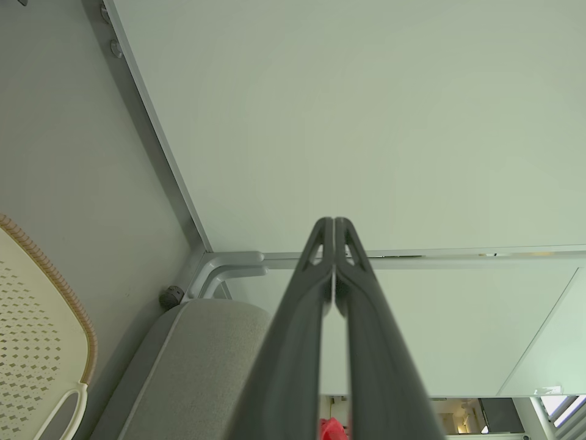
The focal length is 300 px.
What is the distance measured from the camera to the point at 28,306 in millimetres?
420

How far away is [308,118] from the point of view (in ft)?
2.15

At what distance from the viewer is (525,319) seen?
0.95 m

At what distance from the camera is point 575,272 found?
79.4 centimetres

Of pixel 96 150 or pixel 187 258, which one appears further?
pixel 187 258

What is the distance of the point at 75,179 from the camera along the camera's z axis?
59.2cm

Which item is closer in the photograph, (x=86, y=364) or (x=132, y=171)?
(x=86, y=364)

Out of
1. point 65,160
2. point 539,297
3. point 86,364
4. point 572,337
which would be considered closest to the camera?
point 86,364

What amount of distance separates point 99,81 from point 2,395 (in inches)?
22.47

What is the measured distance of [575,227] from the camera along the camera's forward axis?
71.8cm

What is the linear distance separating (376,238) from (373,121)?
34.9 cm

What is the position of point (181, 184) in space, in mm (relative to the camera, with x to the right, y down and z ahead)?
(-293, -94, 821)

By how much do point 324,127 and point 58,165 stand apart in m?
0.51

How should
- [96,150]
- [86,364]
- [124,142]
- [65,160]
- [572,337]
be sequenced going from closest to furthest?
[86,364], [65,160], [96,150], [124,142], [572,337]

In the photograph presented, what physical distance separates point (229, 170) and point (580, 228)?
952 mm

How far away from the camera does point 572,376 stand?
1139 mm

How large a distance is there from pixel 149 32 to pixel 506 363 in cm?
160.0

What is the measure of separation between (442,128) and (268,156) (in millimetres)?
405

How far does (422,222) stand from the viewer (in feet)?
2.58

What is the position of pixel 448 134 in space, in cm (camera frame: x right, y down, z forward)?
(34.5, -19.0, 62.2)

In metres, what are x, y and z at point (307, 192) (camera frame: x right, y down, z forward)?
(0.039, -0.073, 0.781)

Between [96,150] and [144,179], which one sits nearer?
[96,150]

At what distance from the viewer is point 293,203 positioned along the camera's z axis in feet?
2.66
